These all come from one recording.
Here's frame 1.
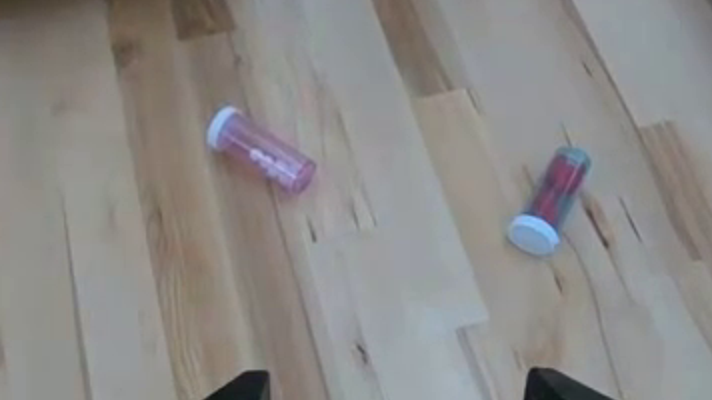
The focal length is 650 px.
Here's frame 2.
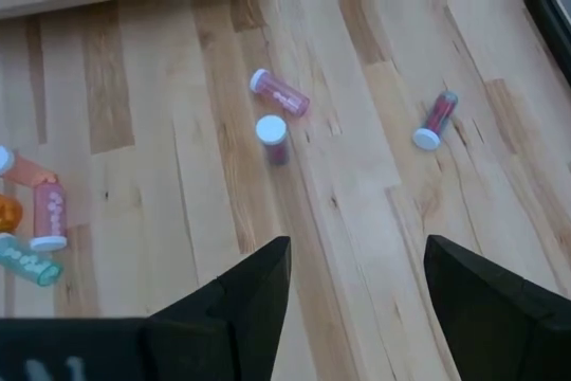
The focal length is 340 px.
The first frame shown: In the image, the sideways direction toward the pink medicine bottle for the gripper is right.
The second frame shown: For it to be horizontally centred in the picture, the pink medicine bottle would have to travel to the right.
